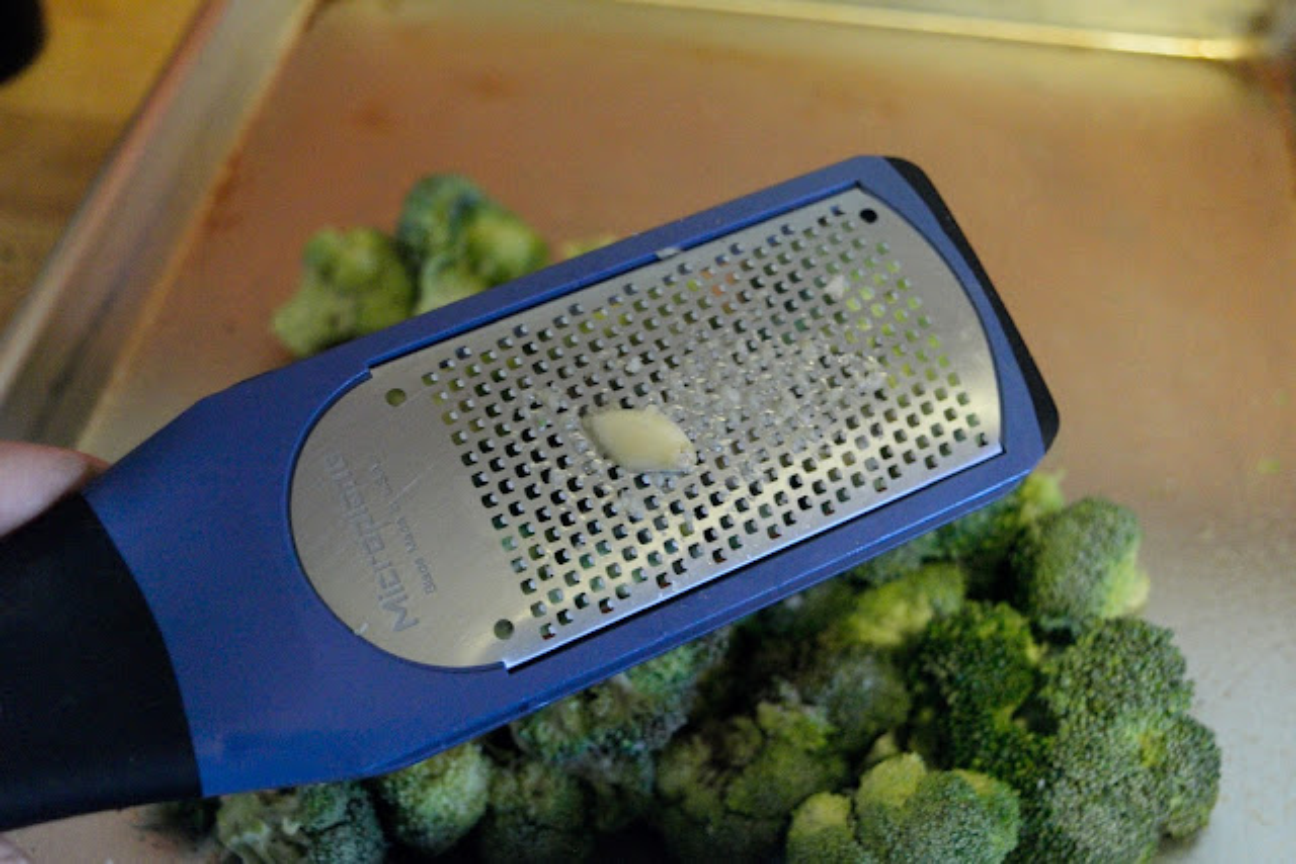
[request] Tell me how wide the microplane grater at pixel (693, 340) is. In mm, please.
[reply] ~57mm
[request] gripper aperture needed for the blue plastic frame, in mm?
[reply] ~69mm
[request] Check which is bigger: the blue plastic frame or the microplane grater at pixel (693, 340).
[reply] the blue plastic frame
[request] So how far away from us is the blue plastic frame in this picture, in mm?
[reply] ~294mm
